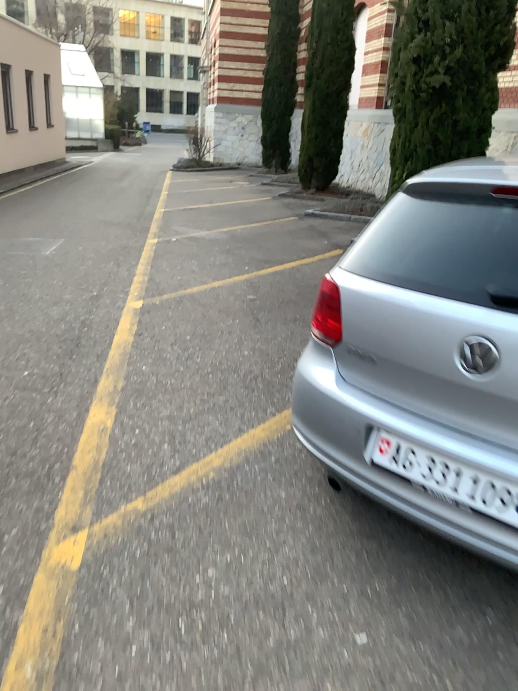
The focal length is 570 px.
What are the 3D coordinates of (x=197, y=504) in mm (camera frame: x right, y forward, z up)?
(-257, 2416, -702)

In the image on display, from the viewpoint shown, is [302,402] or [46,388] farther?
[46,388]

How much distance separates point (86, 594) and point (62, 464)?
84 centimetres

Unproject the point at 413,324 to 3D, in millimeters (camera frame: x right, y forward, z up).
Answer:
(487, 1808, 44)

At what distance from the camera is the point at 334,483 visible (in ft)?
8.46

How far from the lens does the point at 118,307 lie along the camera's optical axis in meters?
4.82

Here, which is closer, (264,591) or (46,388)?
(264,591)

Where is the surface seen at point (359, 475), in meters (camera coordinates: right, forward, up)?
(0.37, 2.13, -0.51)

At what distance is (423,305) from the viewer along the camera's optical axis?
179 cm

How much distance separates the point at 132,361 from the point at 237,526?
5.87 feet

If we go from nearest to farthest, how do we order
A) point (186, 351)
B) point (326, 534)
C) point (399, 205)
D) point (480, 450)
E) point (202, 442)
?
point (480, 450) → point (399, 205) → point (326, 534) → point (202, 442) → point (186, 351)

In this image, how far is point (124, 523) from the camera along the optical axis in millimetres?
2270

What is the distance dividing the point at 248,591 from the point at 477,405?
38.8 inches

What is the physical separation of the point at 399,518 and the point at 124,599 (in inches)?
44.9

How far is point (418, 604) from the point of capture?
192cm

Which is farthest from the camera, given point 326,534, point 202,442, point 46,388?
point 46,388

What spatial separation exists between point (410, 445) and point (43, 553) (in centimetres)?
136

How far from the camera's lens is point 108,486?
2506 millimetres

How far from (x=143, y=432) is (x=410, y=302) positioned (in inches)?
66.1

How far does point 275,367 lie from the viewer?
379 cm

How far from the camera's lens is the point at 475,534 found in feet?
5.87

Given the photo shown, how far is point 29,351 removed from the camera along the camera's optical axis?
3.89 metres

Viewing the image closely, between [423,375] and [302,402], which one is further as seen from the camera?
[302,402]
